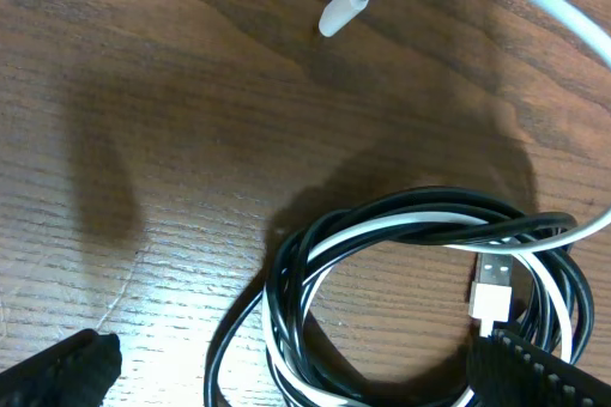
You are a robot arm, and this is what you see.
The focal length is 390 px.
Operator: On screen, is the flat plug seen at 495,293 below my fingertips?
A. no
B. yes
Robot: A
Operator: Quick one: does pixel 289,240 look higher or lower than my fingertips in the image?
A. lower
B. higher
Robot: B
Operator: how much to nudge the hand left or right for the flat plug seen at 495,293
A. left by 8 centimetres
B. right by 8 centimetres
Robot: B
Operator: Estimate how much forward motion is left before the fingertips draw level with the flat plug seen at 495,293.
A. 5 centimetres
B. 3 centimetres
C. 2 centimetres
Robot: A
